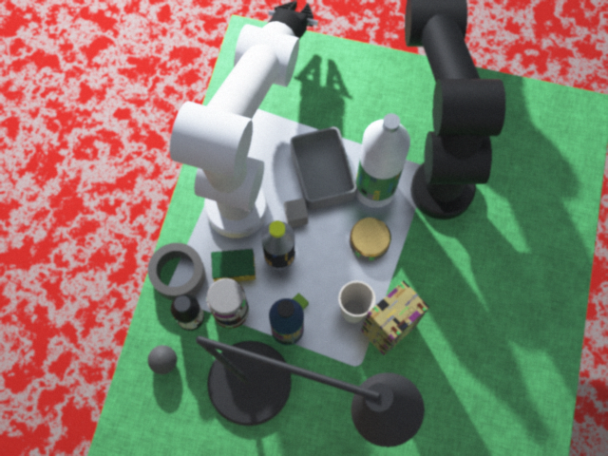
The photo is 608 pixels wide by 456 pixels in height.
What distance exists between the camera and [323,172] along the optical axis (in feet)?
5.319

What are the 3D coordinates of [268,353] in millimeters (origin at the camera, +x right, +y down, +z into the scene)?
(-70, 247, 1476)

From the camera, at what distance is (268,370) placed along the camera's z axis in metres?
1.465

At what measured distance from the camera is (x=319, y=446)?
4.709ft

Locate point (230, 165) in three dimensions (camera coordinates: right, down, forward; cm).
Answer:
(-11.6, -9.8, 118.1)

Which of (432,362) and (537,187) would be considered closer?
(432,362)

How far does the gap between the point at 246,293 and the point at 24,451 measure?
1.099 m

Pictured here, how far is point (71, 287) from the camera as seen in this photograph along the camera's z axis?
2365 millimetres

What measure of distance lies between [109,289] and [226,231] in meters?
0.955

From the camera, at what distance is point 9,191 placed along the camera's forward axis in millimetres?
2473

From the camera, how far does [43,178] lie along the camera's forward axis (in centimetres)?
248.9

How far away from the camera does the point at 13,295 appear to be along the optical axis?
2.356 m

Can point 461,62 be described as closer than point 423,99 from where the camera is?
Yes

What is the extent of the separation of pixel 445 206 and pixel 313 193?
279mm

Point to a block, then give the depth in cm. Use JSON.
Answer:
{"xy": [295, 213], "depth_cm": 154.7}

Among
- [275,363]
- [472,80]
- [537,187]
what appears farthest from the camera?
[537,187]

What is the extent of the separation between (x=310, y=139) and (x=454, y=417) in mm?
648

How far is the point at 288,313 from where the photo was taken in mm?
1334
